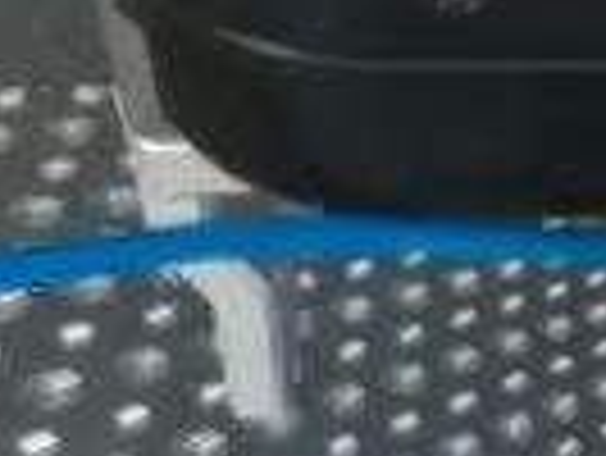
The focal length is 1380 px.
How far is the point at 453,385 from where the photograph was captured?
0.997 feet

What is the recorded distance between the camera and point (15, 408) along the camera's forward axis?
242mm

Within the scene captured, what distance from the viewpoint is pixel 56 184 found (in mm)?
288

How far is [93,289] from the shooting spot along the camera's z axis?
269mm

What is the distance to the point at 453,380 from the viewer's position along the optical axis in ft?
0.999

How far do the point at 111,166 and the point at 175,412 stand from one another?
65 millimetres

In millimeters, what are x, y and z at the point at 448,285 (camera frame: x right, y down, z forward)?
(35, 14, 330)

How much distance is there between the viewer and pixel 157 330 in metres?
0.272

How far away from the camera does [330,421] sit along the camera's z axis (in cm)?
27.6

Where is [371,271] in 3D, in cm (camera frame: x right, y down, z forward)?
(1.6, 1.0, 32.0)

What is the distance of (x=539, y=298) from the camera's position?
34.5 centimetres

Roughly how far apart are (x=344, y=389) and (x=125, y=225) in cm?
5.6

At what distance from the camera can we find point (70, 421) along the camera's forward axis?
0.805ft

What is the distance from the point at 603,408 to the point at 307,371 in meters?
0.083

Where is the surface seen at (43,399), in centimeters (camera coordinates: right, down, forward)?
(-4.6, 3.0, 24.9)
